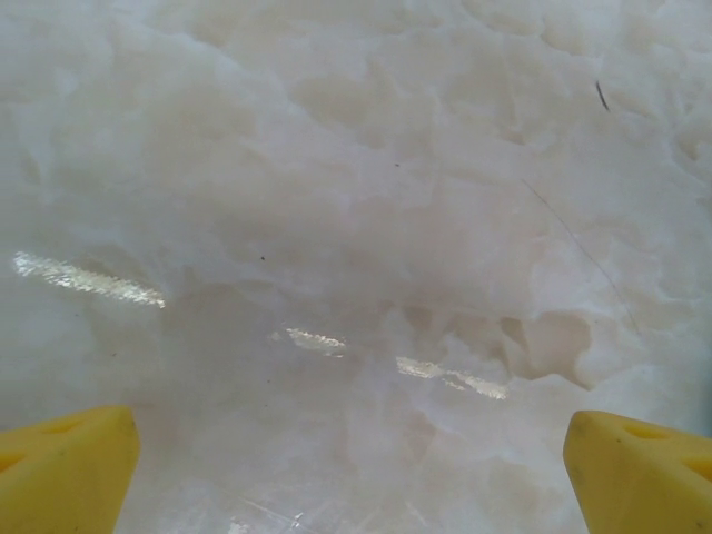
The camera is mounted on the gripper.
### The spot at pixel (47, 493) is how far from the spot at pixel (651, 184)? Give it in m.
Roughly 0.215 m

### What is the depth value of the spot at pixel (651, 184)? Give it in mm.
Roughly 177 mm

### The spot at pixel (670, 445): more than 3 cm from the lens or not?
Yes

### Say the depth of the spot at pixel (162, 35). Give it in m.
Roughly 0.131 m

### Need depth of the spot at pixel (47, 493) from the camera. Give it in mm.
Roughly 68 mm

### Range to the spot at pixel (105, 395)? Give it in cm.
Roughly 12.1 cm

